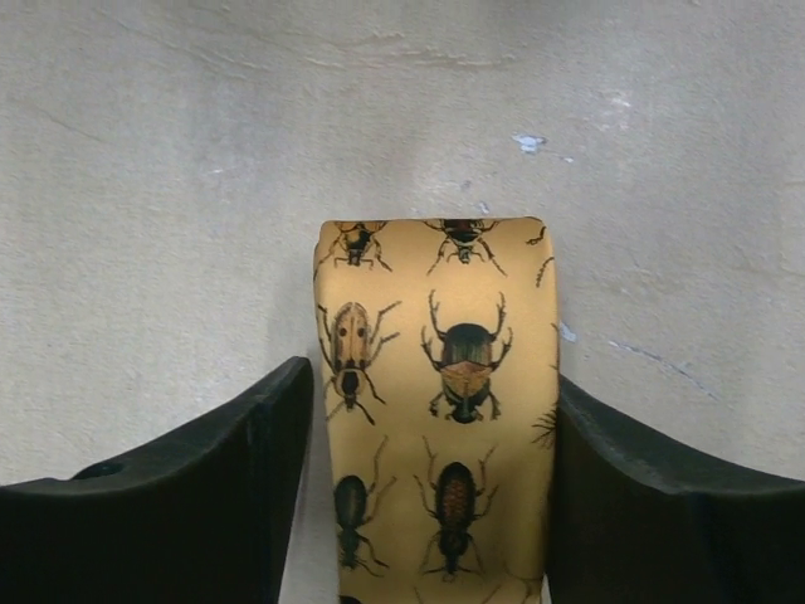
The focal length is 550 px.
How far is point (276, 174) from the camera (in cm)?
15.4
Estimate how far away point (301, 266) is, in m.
0.15
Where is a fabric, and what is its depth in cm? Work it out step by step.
Position in the image: (437, 288)
Edges: (327, 412), (555, 410)
Span in the image = √((555 − 327)² + (412 − 410)²) = 228 px
Real span ≈ 4.4 cm
Distance from the camera = focal length × real span / span in the image = 550 × 4.4 / 228 = 10.6 cm
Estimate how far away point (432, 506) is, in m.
0.11
